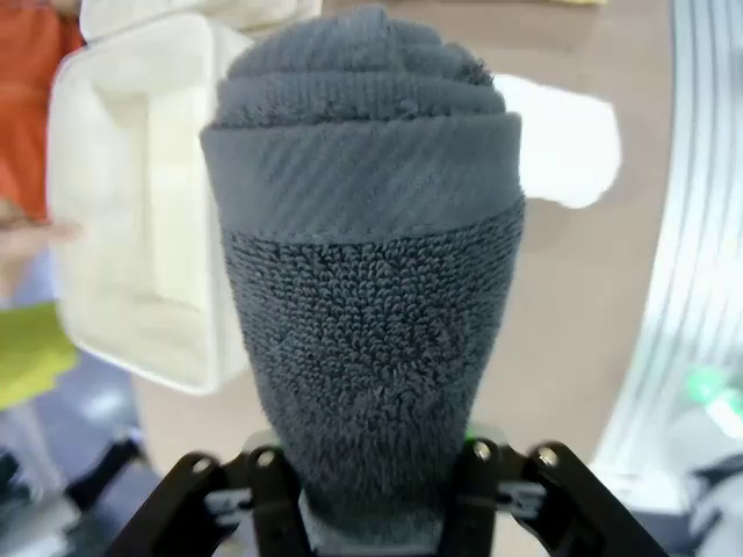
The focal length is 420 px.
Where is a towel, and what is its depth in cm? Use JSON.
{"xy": [372, 291], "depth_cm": 7.4}
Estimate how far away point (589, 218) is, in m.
0.312
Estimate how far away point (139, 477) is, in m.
1.879
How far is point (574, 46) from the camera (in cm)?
28.1
